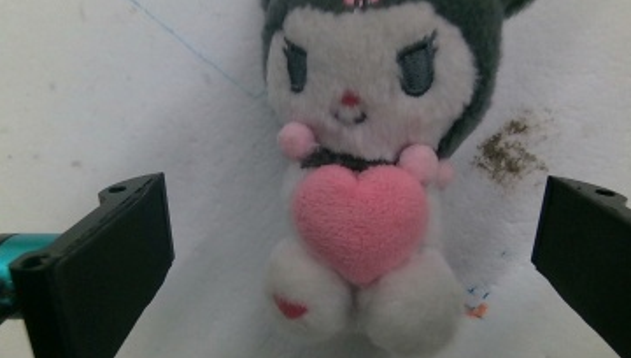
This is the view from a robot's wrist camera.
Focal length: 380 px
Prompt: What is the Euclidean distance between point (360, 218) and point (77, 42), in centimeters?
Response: 12.9 centimeters

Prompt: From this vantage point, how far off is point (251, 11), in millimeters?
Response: 133 millimeters

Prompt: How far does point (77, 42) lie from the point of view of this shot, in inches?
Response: 5.4 inches

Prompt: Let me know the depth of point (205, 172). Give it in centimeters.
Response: 13.4 centimeters

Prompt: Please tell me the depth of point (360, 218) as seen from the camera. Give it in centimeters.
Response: 7.7 centimeters

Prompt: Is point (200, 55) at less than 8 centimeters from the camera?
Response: No

